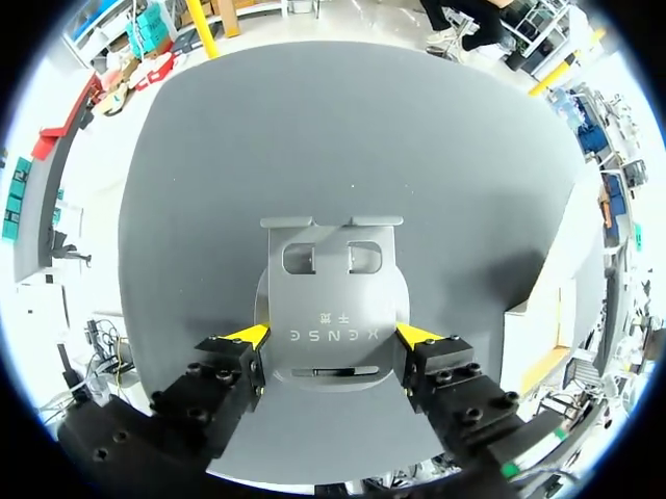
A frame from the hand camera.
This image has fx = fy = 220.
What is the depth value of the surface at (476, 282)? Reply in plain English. Its depth is about 0.222 m.
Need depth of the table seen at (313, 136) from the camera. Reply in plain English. Depth: 0.225 m.
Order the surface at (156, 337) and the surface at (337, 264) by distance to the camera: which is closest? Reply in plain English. The surface at (337, 264) is the nearer one.
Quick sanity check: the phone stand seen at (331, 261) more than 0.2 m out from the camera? no
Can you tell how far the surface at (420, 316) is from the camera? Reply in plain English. The depth is 0.211 m.
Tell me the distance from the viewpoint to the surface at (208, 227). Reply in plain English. The camera is 0.203 m from the surface at (208, 227).
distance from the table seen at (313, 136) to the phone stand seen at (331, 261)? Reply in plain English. It's about 0.182 m.
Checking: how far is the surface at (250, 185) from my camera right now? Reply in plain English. Roughly 0.212 m from the viewpoint.
